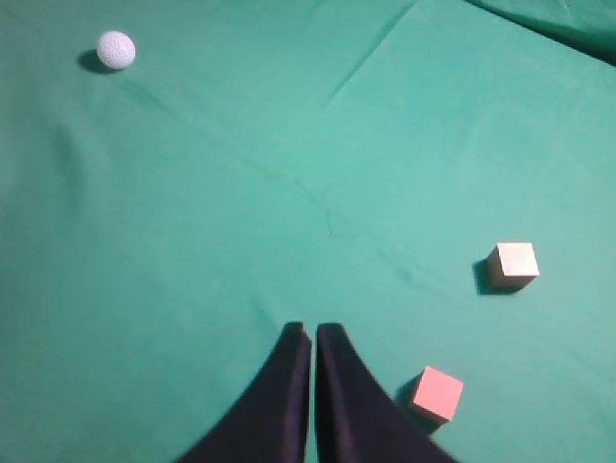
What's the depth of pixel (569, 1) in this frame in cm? approx. 58.4 cm
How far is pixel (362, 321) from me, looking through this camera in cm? approx. 43.7 cm
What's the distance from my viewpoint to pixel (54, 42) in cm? approx. 61.9 cm
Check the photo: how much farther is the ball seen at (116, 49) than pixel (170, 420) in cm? approx. 16.3 cm
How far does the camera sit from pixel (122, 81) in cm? approx. 58.4 cm
